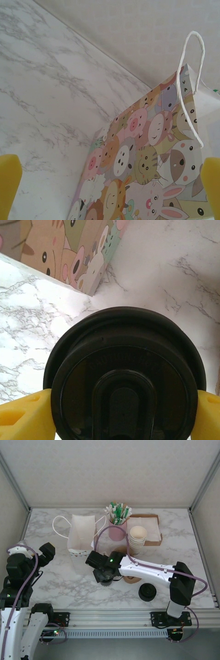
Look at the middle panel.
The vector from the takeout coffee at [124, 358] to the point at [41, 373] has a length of 0.166 m.
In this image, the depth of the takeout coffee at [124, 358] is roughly 0.079 m.
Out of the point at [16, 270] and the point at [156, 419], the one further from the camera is the point at [16, 270].
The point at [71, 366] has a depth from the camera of 0.080 m.
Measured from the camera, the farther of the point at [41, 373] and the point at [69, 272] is the point at [41, 373].
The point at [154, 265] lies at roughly 0.194 m from the camera.
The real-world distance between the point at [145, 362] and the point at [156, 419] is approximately 0.029 m.
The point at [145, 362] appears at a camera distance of 0.079 m.
